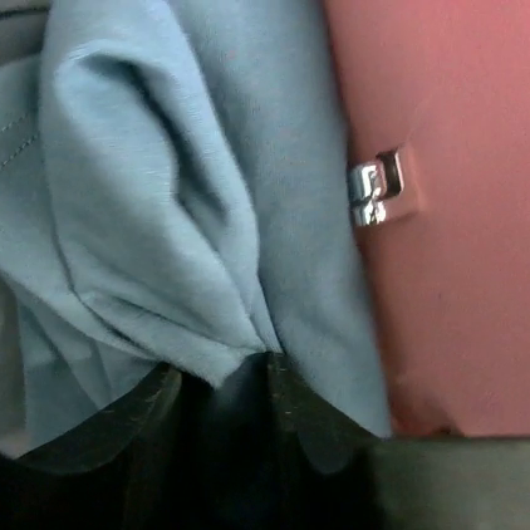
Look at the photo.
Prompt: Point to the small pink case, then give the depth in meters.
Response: (501, 251), 0.099 metres

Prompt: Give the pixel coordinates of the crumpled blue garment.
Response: (162, 189)

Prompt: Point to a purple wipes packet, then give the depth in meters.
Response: I can't spot any purple wipes packet.

